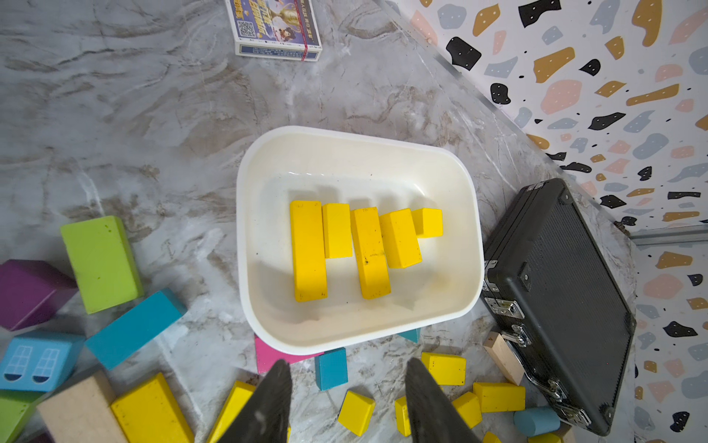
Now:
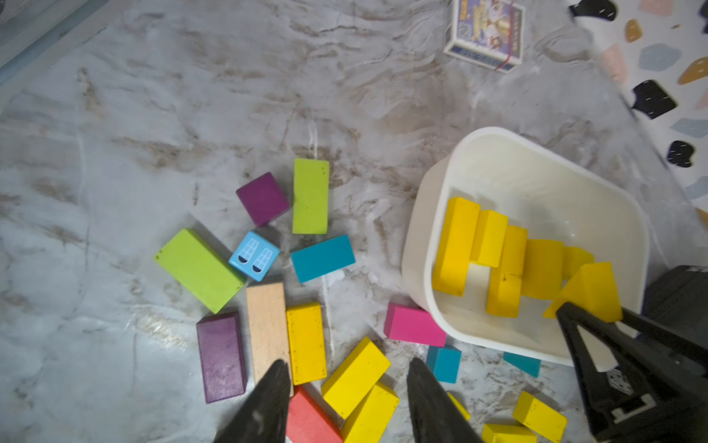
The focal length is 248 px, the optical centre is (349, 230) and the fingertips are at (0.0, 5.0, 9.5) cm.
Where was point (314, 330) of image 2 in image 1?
[158, 408]
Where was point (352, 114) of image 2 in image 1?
[139, 149]
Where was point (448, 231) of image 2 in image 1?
[292, 239]
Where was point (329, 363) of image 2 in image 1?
[198, 430]
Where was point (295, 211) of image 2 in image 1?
[82, 288]
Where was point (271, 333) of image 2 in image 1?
[95, 439]
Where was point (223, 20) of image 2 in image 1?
out of view
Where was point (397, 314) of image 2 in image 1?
[261, 346]
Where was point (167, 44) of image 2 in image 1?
out of view
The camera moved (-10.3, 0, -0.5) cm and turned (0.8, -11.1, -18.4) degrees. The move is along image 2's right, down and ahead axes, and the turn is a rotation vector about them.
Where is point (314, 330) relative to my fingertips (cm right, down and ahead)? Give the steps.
Match in image 1: (158, 408)
Lens distortion: small
Without the rotation = (158, 408) rotated by (-0.8, 11.1, 18.4) degrees = (185, 335)
Parallax in x = 185 - 314 = -129 px
Pixels from centre = 185 - 349 = -164 px
Depth = (focal length * move right - pixels from centre * move ahead) / parallax = (248 * (-10.3) - (-164) * (-0.5)) / (-129) = (-2554.4 - 82) / (-129) = -2636.4 / (-129) = 20.4 cm
Right of the camera ≈ -2.9 cm
Down from the camera ≈ 7.6 cm
From the fingertips = (right, down, depth) - fingertips = (-2.9, 7.6, 20.4) - (0.0, 5.0, 9.5) = (-2.9, 2.6, 10.9) cm
Would the fingertips close on that exact spot? no
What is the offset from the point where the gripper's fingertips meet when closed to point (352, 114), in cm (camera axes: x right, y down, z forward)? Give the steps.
Match in image 1: (139, 149)
Lens distortion: small
Without the rotation = (139, 149) rotated by (-0.8, 11.1, 18.4) degrees = (240, 114)
Parallax in x = 240 - 352 = -112 px
Pixels from centre = 240 - 349 = -109 px
Depth = (focal length * move right - pixels from centre * move ahead) / parallax = (248 * (-10.3) - (-109) * (-0.5)) / (-112) = (-2554.4 - 54.5) / (-112) = -2608.9 / (-112) = 23.3 cm
Right of the camera ≈ 0.3 cm
Down from the camera ≈ -10.2 cm
From the fingertips = (right, down, depth) - fingertips = (0.3, -10.2, 23.3) - (0.0, 5.0, 9.5) = (0.3, -15.2, 13.8) cm
Would the fingertips close on that exact spot? no
